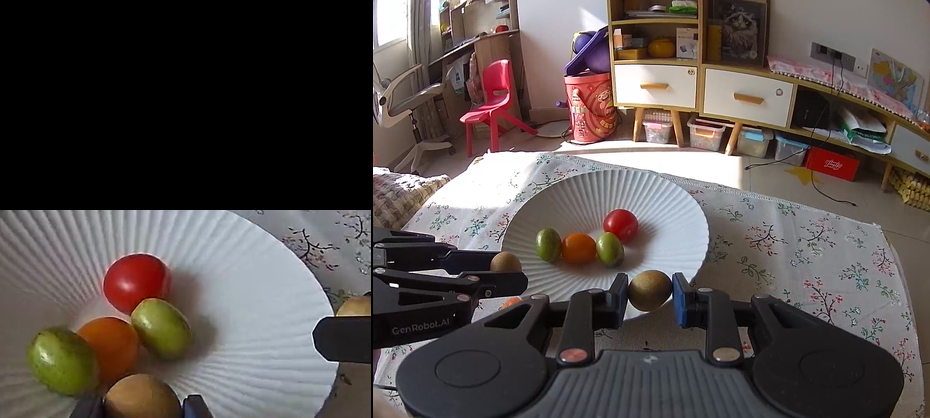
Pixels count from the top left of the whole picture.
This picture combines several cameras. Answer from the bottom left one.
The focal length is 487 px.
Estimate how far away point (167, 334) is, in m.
0.25
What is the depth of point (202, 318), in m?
0.28
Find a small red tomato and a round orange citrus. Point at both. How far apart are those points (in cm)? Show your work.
Small red tomato: pixel (136, 281), depth ≈ 26.8 cm
Round orange citrus: pixel (113, 346), depth ≈ 23.0 cm
Gap in the image plane ≈ 3.3 cm
Depth gap = 26.8 − 23.0 = 3.8 cm
Distance = √(gap in the image plane² + depth gap²) = √(3.3² + 3.8²) = 5.0 cm
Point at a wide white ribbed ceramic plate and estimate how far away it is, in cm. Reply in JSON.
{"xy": [1, 265], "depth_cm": 26.5}
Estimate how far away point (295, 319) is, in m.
0.26
